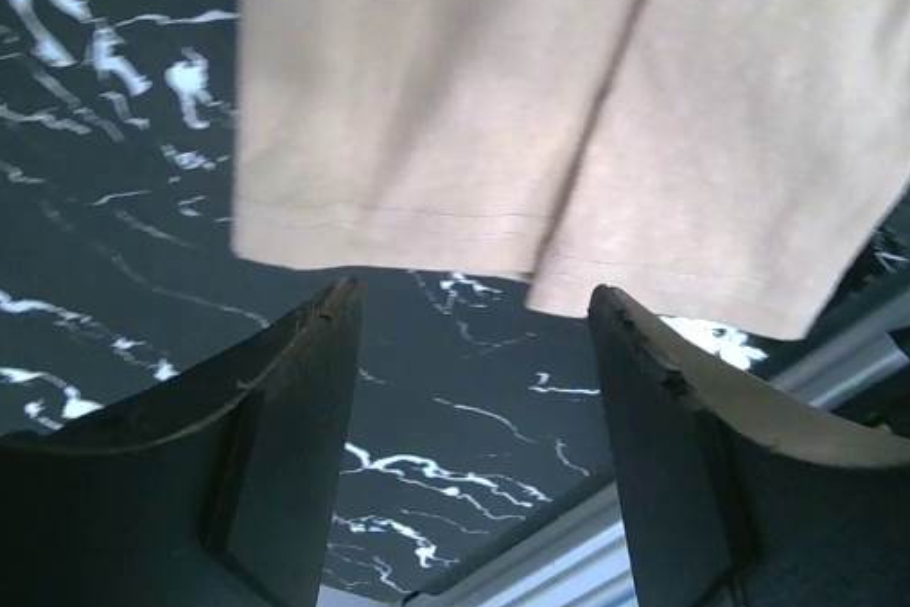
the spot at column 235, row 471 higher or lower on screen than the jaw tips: lower
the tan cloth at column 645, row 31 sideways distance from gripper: right by 4.4 cm
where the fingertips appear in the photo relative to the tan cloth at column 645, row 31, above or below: below
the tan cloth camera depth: 18.7 cm
